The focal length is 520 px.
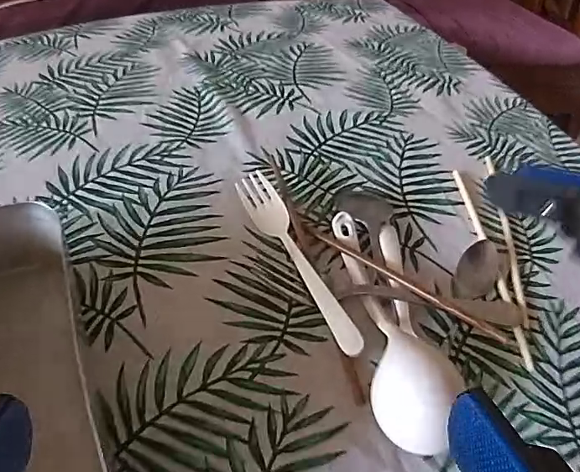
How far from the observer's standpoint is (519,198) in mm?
221

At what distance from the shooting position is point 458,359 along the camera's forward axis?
0.295 meters

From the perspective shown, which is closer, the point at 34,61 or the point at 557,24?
the point at 34,61

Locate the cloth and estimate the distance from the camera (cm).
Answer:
[116,82], 49.5 cm

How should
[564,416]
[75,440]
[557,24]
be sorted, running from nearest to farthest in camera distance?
[75,440] → [564,416] → [557,24]

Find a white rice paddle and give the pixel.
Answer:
(409,401)

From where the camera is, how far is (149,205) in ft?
1.183

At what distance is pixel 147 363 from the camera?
27.2 centimetres

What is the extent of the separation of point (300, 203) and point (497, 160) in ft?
0.682

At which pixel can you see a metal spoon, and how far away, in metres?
(479, 262), 0.341 metres

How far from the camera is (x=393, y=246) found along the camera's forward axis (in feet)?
1.132

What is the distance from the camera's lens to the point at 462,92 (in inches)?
21.69

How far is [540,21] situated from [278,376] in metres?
1.256

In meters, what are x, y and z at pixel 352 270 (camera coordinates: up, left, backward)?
(-0.022, -0.041, -0.336)

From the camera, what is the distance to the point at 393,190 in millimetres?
406

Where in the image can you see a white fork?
(290,251)

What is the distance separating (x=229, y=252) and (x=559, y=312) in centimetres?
23.6

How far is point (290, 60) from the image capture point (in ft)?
1.846

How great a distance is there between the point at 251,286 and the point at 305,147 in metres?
0.161

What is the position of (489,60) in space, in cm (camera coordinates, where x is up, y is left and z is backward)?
(36.3, -41.9, -97.3)

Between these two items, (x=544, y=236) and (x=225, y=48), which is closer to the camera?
(x=544, y=236)
